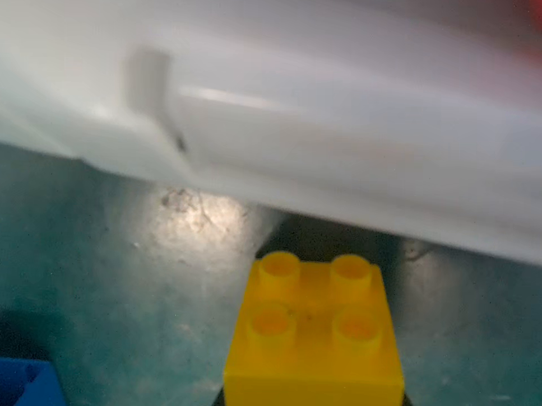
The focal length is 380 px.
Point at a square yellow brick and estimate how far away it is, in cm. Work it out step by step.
Location: (314, 369)
Edges: (223, 375), (403, 390)
Apparent size = √((403 − 223)² + (390 − 375)²) = 181 px
Real size ≈ 3.2 cm
Depth = focal length × real size / apparent size = 380 × 3.2 / 181 = 6.7 cm
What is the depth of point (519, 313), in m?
0.098
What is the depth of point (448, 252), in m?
0.092
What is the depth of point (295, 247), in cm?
9.4
